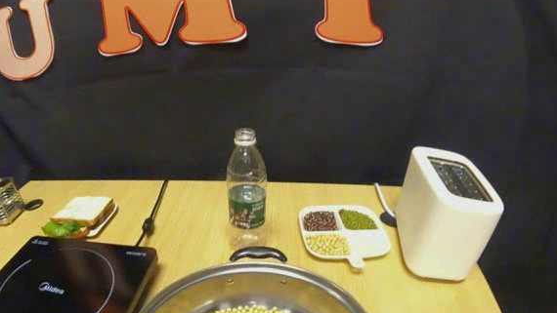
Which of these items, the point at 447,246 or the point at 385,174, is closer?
the point at 447,246

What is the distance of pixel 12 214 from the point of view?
0.522 metres

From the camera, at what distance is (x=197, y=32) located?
2.161 ft

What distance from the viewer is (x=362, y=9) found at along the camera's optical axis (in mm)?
647

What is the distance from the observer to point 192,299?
0.328 m

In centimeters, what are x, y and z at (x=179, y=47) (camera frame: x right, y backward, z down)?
(-20.8, -66.8, -29.7)

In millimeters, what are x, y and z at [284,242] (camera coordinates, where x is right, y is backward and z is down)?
(15, -544, 172)

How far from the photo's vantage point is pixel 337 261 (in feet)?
1.616

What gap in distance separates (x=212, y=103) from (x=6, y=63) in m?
0.593

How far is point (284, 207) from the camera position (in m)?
0.665

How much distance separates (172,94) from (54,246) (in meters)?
0.481

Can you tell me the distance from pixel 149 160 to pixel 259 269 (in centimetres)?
57.0

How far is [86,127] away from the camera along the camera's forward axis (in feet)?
2.361

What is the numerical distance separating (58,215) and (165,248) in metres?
0.236

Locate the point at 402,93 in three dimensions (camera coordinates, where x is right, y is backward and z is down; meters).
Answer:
(0.319, -0.741, -0.189)

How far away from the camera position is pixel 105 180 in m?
0.772

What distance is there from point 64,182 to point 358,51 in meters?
0.882

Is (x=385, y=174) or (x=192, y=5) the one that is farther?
(x=385, y=174)

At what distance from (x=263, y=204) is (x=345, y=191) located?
12.65 inches

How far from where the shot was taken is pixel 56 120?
696mm

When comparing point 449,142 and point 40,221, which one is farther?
point 449,142
